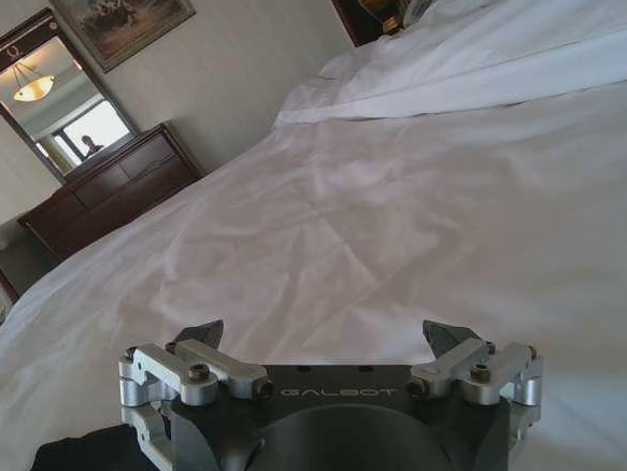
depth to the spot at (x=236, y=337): 1.4 feet
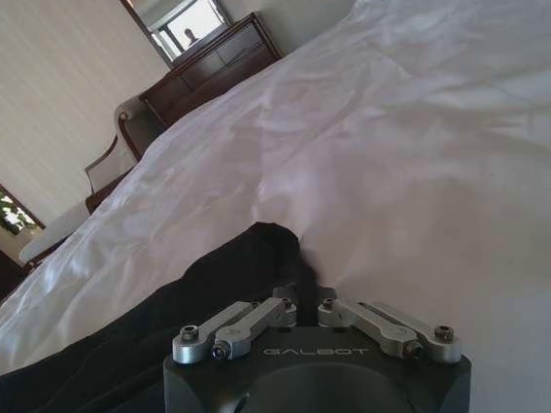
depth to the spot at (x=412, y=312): 0.7 feet
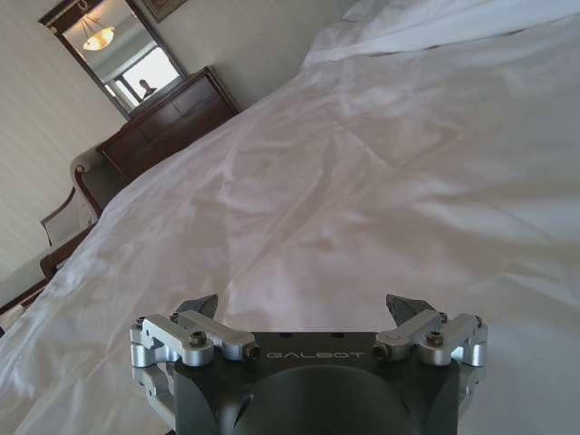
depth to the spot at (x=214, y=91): 9.4 feet
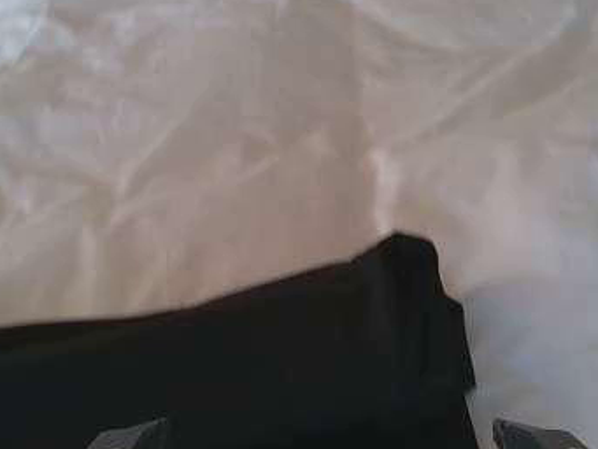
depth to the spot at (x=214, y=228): 1.4 feet
